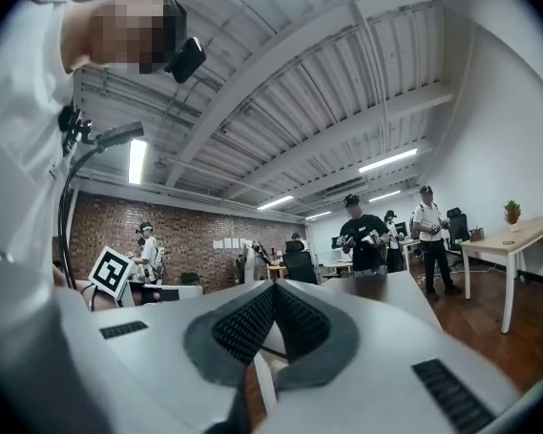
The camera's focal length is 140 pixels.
How far is pixel (192, 200) from me, looking through this camera? Reply in plain English.
That's 3.57 m.
Need depth of pixel (346, 175) from the camera. Reply in plain English.
Looks like 3.43 m.
For pixel (280, 211) and pixel (219, 159), whose distance to the camera is larger? Reply in plain English.
Pixel (280, 211), by depth.
what depth is pixel (247, 115) at
Reply in plain English.
Looks like 1.80 m.
What distance is pixel (321, 107) from the camera at? Reply in plain English.
Approximately 1.72 m.
Please compute the straight-line distance between pixel (321, 107) and pixel (280, 211). Reply in plain English.
Looks like 3.93 m.
If you measured straight from pixel (247, 115) to pixel (231, 258) with a ruler, what would you get? Reply in plain English.
~3.66 m
